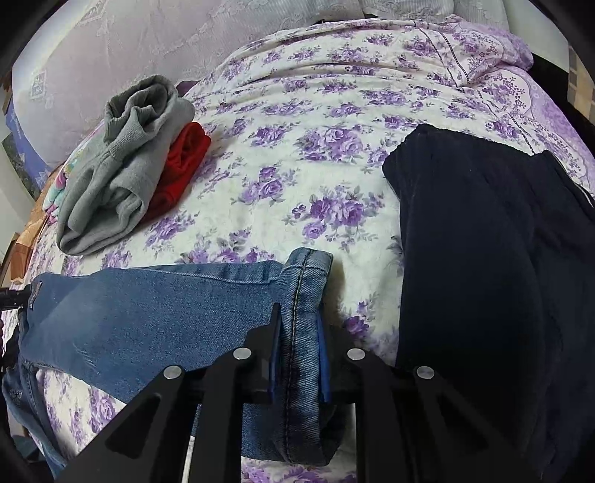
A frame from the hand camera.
### What depth does the camera see the spot at (211,343) at?
About 4.6 in

### Let me check the distance from the spot at (201,184) to the jeans @ (156,315).
About 5.9 in

